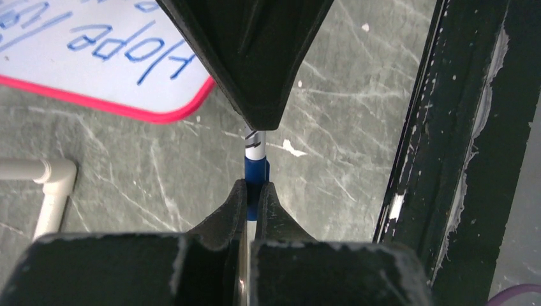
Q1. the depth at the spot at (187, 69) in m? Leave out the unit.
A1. 0.21

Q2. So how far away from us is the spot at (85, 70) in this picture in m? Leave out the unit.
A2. 0.22

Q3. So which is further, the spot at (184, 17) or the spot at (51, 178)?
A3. spot at (51, 178)

